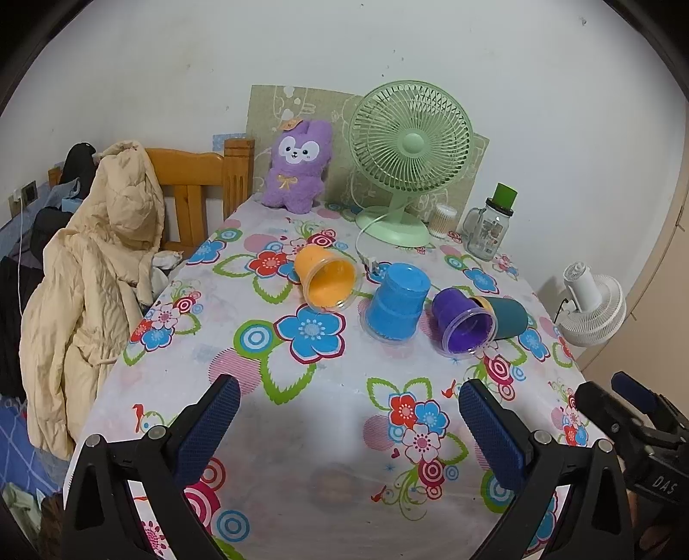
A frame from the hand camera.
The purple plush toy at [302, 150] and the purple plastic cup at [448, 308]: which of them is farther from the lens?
the purple plush toy

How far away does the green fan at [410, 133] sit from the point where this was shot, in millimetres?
357 millimetres

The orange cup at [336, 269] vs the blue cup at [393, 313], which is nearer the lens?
the blue cup

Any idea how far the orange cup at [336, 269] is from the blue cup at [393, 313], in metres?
0.114 metres

